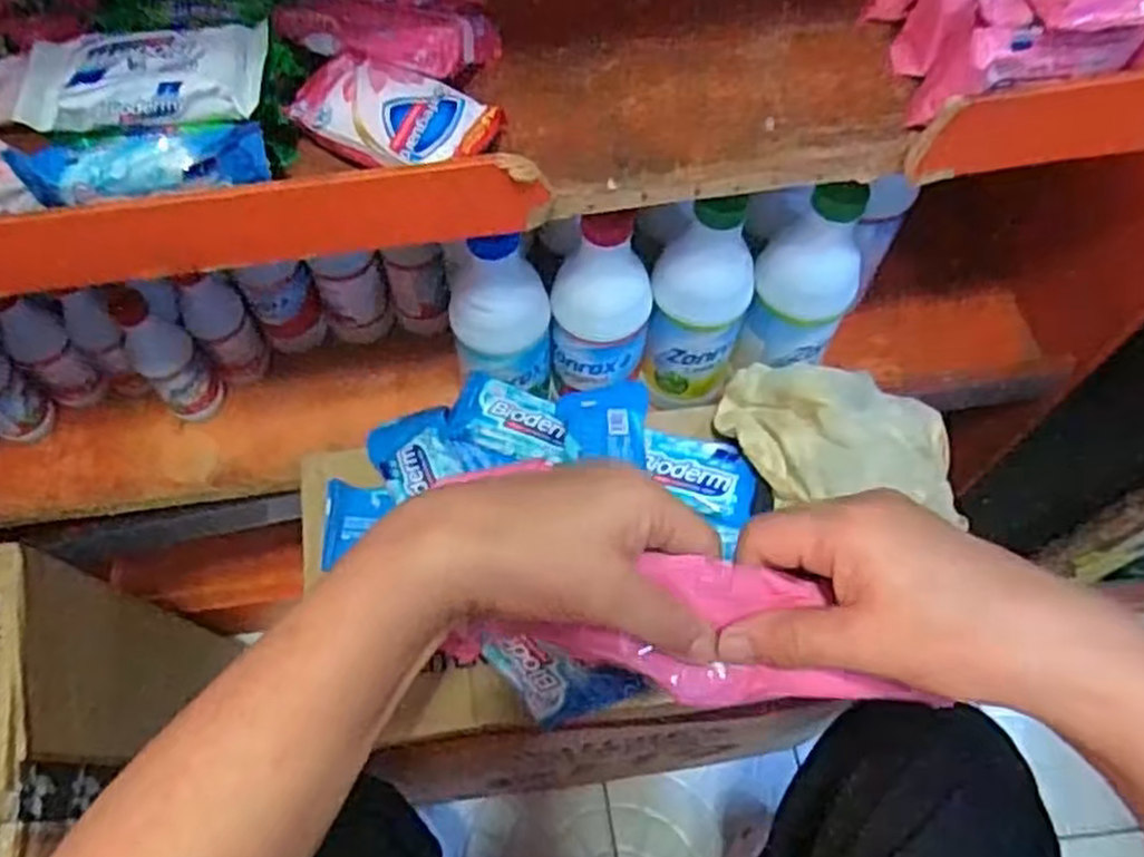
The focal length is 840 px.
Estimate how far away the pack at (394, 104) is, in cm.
41.8
